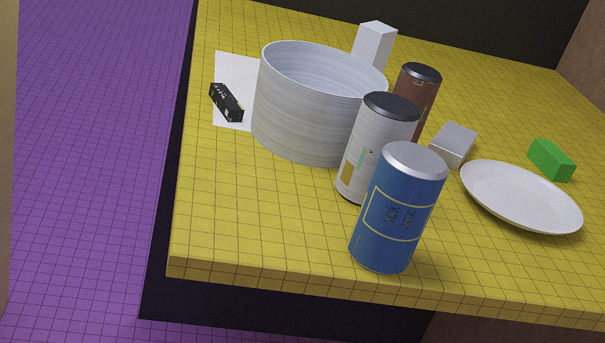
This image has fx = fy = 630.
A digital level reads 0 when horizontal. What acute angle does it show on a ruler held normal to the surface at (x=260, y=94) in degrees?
4

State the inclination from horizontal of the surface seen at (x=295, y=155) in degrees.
85

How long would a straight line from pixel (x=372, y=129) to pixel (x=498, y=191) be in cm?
26

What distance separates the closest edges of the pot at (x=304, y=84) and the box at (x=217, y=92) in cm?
1

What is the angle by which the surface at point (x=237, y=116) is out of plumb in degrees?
0

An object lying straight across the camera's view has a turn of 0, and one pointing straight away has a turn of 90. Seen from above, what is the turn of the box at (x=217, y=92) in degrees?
63

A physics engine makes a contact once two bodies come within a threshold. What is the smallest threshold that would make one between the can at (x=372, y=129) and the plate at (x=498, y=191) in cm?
11

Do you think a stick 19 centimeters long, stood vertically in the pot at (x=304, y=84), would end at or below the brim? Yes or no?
No.

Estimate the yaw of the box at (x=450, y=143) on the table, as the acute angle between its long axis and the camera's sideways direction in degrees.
64

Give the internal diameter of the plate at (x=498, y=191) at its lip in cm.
16

